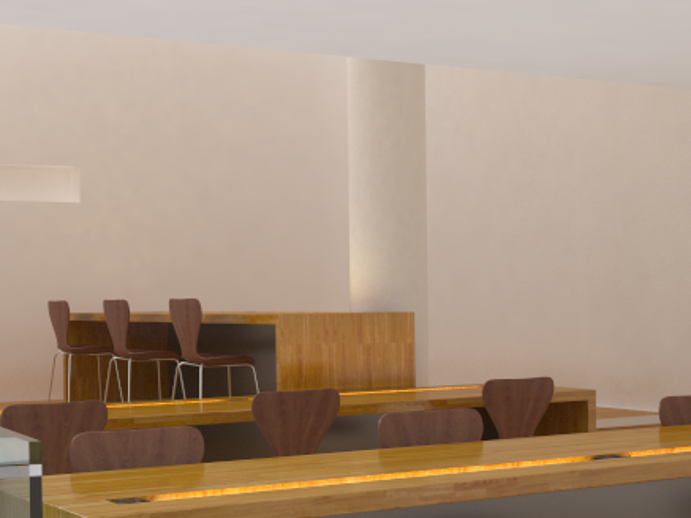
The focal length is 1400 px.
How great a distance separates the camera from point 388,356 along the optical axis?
6976 mm

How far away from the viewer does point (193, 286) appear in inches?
411

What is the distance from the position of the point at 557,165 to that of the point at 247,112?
280cm

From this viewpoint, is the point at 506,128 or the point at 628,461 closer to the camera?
the point at 628,461

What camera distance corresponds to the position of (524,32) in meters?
0.99

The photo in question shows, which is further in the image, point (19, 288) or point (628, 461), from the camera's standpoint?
point (19, 288)

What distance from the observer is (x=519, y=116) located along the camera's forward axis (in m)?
9.26

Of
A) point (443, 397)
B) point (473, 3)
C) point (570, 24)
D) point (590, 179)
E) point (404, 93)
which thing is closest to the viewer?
point (473, 3)

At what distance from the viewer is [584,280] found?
8654 millimetres

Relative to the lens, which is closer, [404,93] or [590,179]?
[404,93]

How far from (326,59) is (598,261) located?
341 centimetres

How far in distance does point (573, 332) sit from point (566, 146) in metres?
1.18

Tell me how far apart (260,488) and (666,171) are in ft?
17.1

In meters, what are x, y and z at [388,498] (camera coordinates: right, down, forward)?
(0.10, 0.56, 3.26)

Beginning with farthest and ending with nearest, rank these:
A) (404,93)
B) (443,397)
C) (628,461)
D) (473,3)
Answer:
(404,93), (443,397), (628,461), (473,3)

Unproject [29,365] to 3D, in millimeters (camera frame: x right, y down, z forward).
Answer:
(-2183, 743, 9811)

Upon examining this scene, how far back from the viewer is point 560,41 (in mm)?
1031

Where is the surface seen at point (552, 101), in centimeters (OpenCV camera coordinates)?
(132, -100, 895)

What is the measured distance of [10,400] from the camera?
9732mm

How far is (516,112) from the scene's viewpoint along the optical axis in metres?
9.29

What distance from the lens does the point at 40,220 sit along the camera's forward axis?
32.4 ft

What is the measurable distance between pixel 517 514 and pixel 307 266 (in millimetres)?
7503

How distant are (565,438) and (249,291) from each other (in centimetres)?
646
